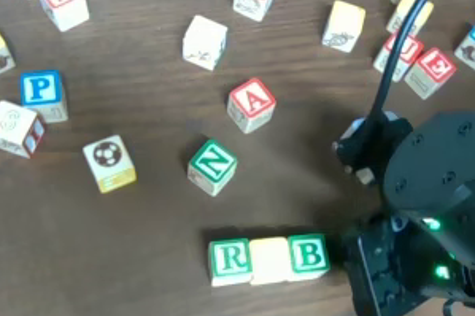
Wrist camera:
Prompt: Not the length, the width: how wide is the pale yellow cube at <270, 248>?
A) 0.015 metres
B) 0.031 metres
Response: B

